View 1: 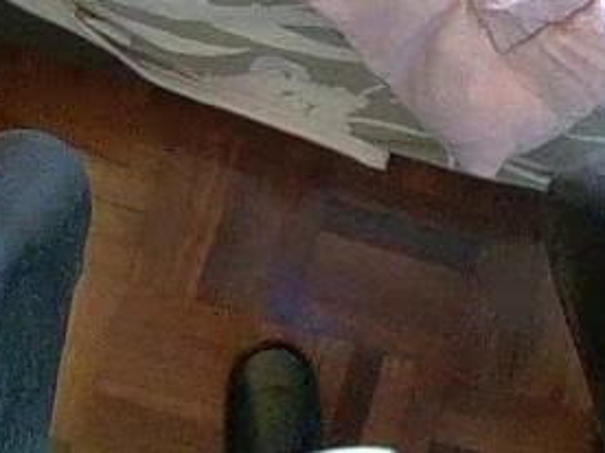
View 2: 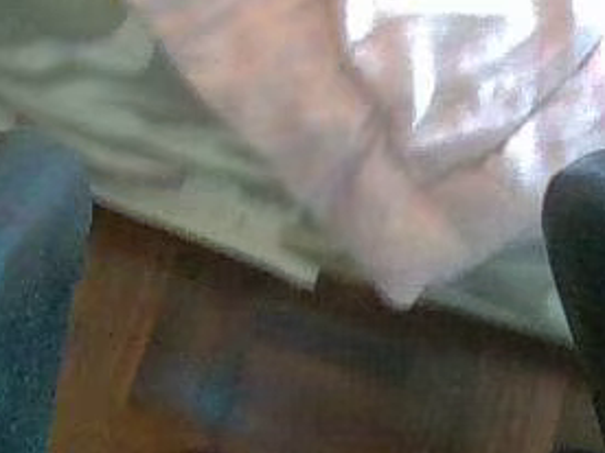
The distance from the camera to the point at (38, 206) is 8.1 cm.
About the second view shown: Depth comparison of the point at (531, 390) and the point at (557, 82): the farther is the point at (531, 390).
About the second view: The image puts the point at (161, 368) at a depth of 66.4 cm.
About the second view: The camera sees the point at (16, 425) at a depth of 7.2 cm.
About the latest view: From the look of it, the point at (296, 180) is 29.8 cm from the camera.
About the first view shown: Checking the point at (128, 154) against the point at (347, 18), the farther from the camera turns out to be the point at (128, 154).
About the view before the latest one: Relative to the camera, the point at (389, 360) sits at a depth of 68.6 cm.
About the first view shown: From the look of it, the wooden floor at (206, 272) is 67.0 cm from the camera.
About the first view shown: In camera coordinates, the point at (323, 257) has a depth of 67.6 cm.
